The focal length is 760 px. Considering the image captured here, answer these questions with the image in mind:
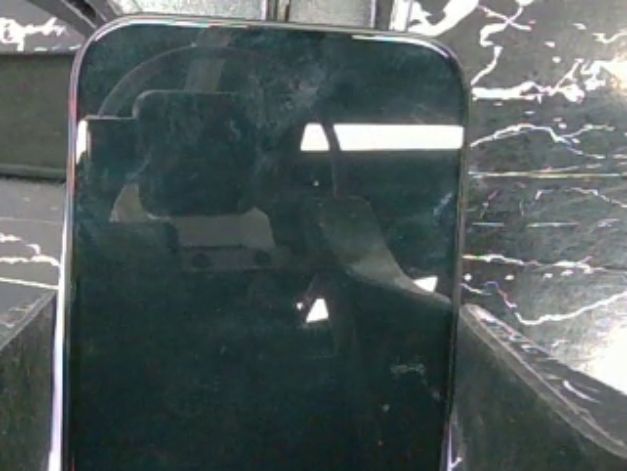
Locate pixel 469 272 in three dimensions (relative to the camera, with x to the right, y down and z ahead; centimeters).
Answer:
(6.5, 1.6, 32.5)

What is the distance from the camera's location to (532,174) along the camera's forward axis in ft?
1.075

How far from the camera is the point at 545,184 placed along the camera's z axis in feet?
1.064

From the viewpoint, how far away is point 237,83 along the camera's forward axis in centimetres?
12.9

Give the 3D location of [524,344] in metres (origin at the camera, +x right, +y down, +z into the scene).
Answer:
(0.033, 0.017, 0.122)

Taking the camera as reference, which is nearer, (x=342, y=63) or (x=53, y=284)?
(x=342, y=63)

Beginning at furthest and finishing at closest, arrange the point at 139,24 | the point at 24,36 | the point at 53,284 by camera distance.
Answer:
the point at 24,36 → the point at 53,284 → the point at 139,24

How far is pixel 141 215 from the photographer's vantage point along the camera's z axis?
0.420ft

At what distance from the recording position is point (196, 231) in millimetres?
130

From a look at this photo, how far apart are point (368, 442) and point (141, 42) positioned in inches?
3.15

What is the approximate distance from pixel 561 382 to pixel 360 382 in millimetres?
42

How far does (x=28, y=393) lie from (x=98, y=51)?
5.7cm

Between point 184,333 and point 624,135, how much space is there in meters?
0.247

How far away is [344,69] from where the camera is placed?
0.436 feet

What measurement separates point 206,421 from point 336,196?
4.5 cm

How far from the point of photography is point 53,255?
0.408 metres

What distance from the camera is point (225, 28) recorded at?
128mm

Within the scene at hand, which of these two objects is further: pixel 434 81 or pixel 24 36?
pixel 24 36

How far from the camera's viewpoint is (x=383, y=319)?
0.137 metres

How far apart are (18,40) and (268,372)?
406mm

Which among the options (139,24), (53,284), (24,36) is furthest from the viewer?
(24,36)

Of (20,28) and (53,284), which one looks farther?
(20,28)

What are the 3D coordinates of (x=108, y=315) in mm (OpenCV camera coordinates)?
(-35, 14, 128)
